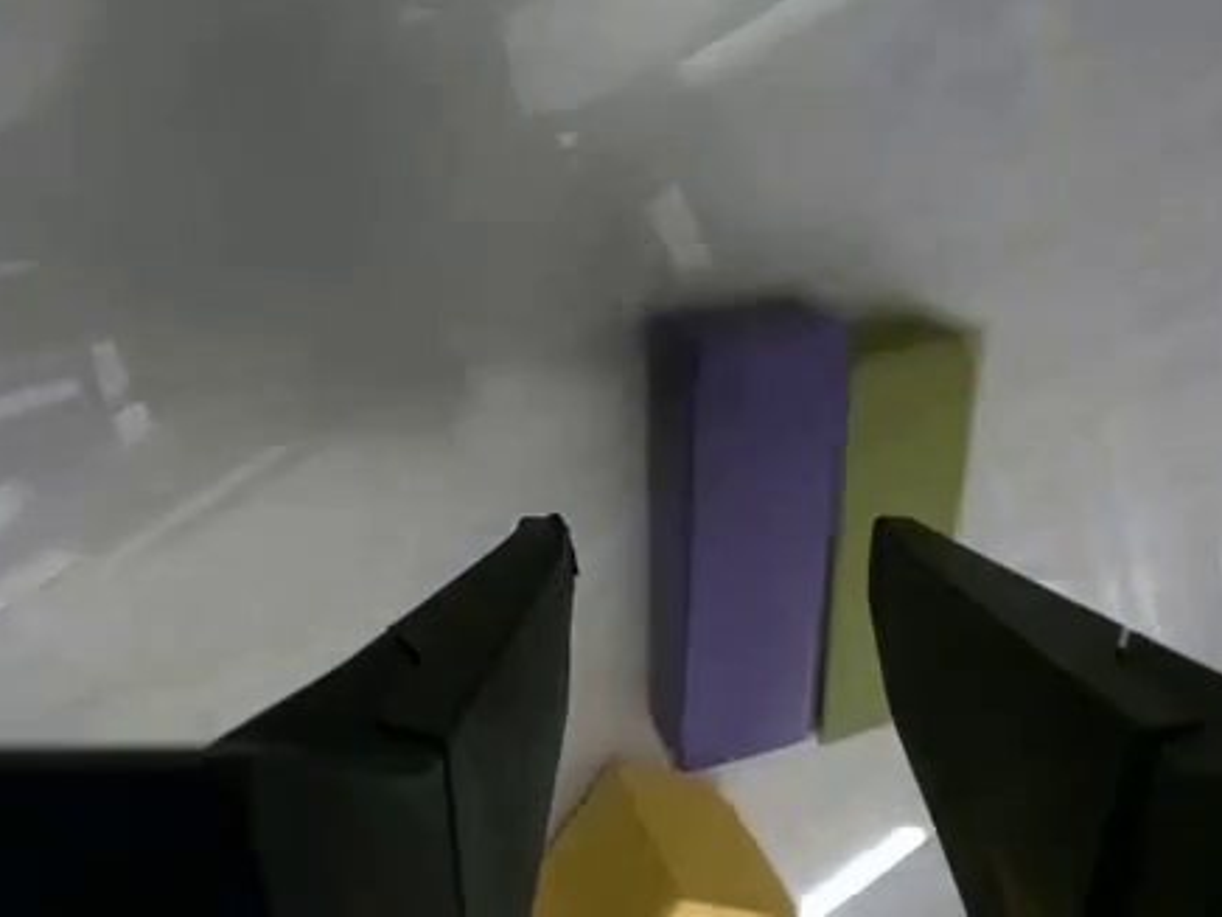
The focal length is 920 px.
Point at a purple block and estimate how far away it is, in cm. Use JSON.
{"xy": [749, 360], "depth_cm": 12.5}
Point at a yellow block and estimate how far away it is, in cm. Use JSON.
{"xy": [657, 856], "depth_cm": 14.7}
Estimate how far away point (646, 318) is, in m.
0.13
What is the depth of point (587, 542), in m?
0.14
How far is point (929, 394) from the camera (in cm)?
13.9
